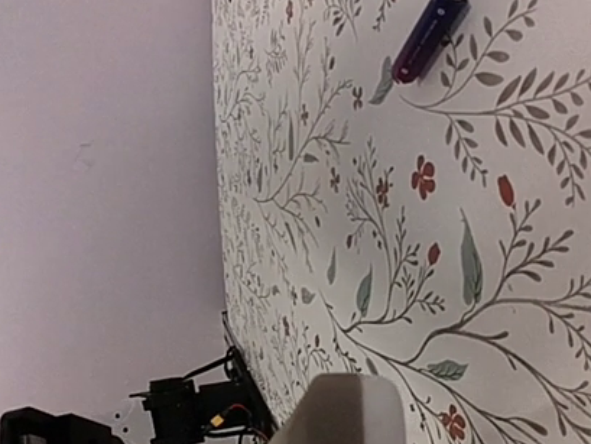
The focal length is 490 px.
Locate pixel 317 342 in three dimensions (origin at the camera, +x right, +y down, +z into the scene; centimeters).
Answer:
(1.5, 8.2, 33.2)

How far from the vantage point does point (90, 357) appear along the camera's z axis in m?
0.761

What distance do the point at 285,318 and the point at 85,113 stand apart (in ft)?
1.609

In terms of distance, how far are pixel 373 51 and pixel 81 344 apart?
725mm

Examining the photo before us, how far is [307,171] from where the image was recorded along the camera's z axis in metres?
0.320

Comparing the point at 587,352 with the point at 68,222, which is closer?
the point at 587,352

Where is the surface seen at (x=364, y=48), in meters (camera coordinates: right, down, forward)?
(0.032, -0.081, 0.219)

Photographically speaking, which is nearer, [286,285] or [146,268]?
[286,285]

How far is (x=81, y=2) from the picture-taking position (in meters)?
0.662

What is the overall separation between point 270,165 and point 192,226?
1.304 feet

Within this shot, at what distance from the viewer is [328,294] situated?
29.9 cm

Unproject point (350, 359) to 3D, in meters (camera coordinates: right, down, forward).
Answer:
(0.031, 0.079, 0.275)

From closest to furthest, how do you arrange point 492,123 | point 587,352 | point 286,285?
1. point 587,352
2. point 492,123
3. point 286,285

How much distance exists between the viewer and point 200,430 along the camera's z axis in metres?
0.573

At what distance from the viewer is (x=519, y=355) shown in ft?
0.446

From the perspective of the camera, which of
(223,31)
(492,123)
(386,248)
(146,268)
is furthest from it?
(146,268)

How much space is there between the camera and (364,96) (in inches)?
8.82

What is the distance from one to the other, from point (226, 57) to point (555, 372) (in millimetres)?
537

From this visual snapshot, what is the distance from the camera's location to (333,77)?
26.0cm

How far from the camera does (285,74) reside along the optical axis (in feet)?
1.126

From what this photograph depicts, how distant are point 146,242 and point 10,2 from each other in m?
0.445

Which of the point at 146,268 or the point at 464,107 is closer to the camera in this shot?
the point at 464,107

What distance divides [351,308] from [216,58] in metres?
0.509
